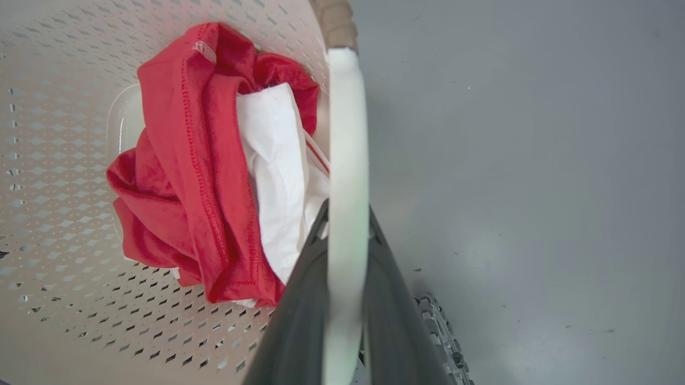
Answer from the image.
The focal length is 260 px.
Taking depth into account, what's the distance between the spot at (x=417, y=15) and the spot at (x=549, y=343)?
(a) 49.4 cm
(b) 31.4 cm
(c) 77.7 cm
(b) 31.4 cm
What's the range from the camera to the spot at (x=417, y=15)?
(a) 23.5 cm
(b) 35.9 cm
(a) 23.5 cm
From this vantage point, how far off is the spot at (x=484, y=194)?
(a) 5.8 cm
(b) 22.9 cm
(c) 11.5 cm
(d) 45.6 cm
(b) 22.9 cm
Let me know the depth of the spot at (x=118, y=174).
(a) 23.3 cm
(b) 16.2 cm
(a) 23.3 cm
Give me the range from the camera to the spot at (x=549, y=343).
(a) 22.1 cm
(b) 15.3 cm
(a) 22.1 cm
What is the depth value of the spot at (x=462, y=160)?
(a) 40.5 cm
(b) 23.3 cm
(b) 23.3 cm
